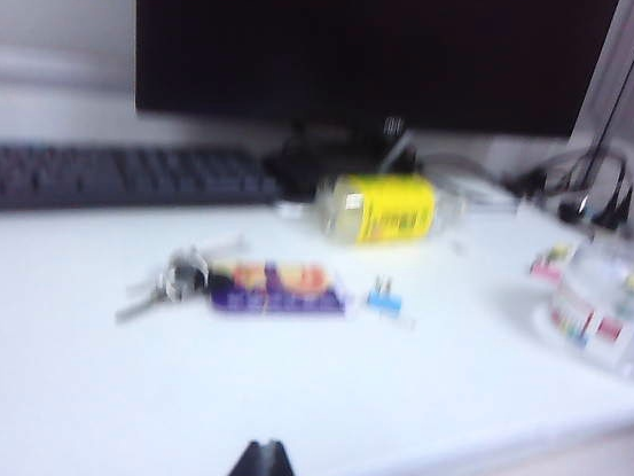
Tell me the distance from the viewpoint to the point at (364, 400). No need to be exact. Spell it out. Thirty-one centimetres.
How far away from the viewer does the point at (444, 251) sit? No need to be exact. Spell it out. Fifty-two centimetres.
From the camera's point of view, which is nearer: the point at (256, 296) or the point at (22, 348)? The point at (22, 348).
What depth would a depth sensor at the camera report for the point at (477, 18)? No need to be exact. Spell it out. Fifty-seven centimetres.
